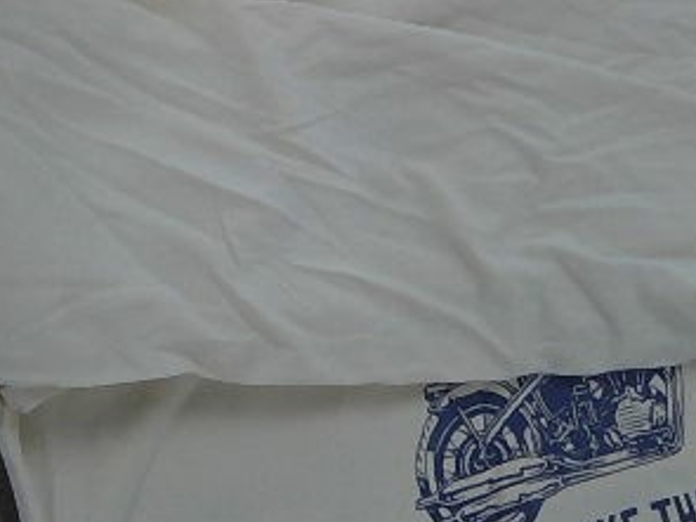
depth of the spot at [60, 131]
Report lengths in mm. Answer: 328
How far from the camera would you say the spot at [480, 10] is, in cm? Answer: 40.5
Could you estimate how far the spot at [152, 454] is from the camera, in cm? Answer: 33.0
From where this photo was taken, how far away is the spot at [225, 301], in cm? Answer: 33.9
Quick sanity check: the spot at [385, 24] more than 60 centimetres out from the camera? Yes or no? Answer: no
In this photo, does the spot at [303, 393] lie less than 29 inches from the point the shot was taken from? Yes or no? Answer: yes
